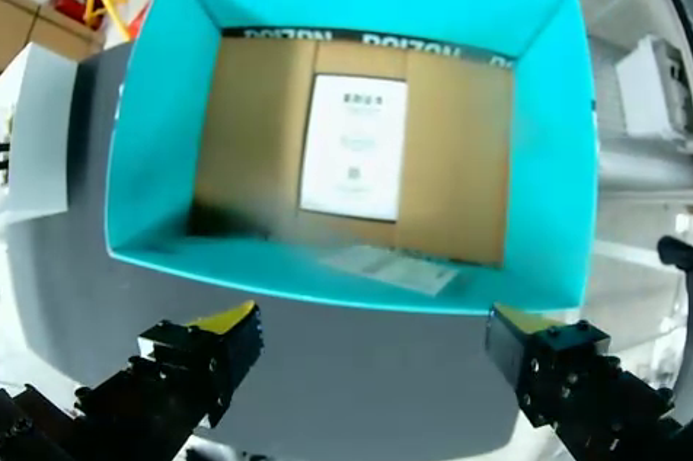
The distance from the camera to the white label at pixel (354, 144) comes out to 13.5 inches.
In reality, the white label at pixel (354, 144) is 4.3 inches wide.
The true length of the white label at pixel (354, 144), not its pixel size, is 6.3 inches.
